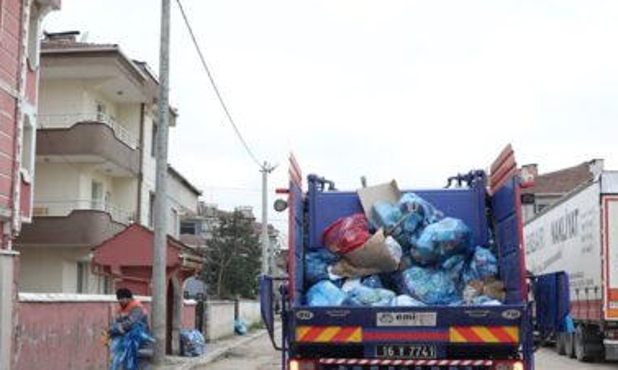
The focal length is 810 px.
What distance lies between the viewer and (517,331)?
7.55m

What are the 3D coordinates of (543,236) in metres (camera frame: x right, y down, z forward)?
(7.09, 1.61, 25.86)

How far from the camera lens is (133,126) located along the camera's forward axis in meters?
31.5

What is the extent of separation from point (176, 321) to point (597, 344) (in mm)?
10501

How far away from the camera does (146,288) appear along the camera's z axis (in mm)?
19309

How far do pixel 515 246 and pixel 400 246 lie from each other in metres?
1.25

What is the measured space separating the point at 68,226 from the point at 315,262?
1802cm

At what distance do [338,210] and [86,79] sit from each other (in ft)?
66.1

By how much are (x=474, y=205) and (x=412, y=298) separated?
1.65 m

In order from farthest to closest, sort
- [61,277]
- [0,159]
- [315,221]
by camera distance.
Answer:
[61,277] → [0,159] → [315,221]

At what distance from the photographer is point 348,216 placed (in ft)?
30.1

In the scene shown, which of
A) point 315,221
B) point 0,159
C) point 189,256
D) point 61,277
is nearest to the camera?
point 315,221

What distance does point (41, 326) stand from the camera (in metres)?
11.2

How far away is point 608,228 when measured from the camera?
62.1ft

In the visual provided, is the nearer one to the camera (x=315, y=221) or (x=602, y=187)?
(x=315, y=221)

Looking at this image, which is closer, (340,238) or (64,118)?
(340,238)

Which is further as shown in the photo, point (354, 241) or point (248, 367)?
point (248, 367)

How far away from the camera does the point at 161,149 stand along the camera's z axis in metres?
18.0

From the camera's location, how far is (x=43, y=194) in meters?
26.8

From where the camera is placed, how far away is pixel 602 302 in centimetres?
1904

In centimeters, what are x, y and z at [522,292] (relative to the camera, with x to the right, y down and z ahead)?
(196, 100, 779)

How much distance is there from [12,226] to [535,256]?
16959 millimetres

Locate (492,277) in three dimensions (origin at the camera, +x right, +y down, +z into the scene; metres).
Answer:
(1.87, 0.96, 8.63)
